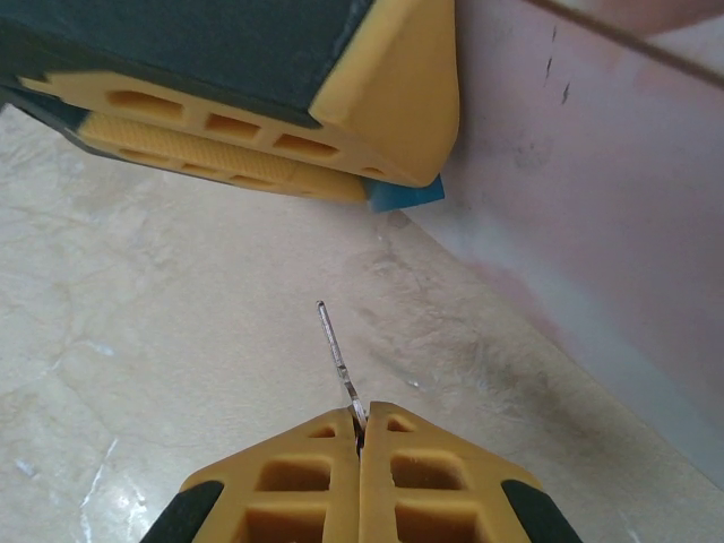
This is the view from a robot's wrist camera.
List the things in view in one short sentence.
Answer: A yellow gripper holding a thin metallic piece, a second yellow and black device with a bit of blue beneath it, a beige marbled surface and a pinkish wall-like panel are in view.
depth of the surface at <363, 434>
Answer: Depth: 7.9 cm.
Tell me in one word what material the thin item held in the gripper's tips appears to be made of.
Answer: metal
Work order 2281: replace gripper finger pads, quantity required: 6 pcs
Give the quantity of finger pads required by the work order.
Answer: 6 pcs
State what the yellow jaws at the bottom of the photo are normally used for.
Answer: gripping and holding objects
